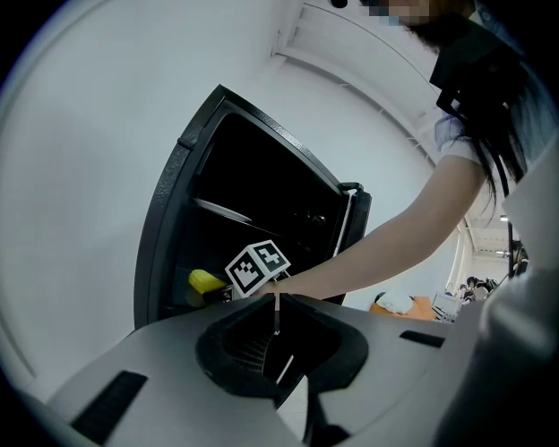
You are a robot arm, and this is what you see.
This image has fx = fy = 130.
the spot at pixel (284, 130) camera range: 0.209 m
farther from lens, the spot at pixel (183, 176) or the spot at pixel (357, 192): The spot at pixel (357, 192)
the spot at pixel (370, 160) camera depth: 1.084 m
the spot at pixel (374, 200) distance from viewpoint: 1.103 m
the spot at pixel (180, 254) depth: 0.384 m
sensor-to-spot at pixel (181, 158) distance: 0.131 m
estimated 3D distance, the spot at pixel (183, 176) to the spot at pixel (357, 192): 0.367 m
